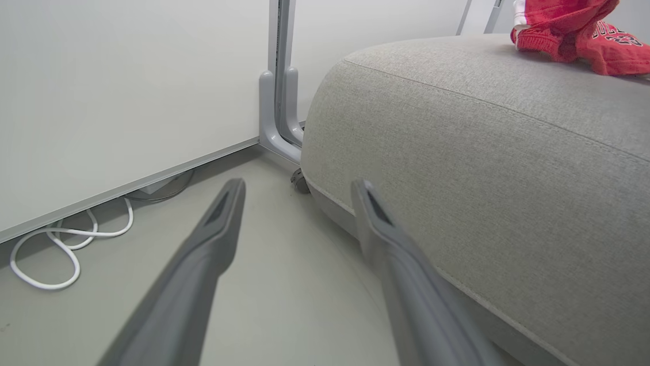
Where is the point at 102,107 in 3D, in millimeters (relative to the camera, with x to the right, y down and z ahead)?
(-350, -119, 409)

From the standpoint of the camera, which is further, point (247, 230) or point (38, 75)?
point (247, 230)

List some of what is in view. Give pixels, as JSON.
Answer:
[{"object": "white cable", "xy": [54, 241]}]

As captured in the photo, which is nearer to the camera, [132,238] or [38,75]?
[38,75]

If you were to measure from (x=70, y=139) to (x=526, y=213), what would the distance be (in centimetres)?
60.6

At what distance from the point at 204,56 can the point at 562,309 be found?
0.623 meters

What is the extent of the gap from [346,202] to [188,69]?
0.371 metres

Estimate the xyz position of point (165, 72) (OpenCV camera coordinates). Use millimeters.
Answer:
(-275, -191, 457)

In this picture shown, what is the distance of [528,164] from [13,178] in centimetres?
64.9

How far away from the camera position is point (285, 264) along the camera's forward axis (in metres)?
0.510

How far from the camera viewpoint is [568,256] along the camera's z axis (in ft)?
0.899

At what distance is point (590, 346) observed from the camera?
286 millimetres

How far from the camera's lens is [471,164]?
0.308m

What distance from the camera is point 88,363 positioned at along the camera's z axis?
34.5 centimetres

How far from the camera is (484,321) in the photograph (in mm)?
370

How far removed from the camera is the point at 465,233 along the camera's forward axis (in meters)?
0.338

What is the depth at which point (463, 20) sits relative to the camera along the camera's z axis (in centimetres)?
131.7

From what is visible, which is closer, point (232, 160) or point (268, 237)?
point (268, 237)
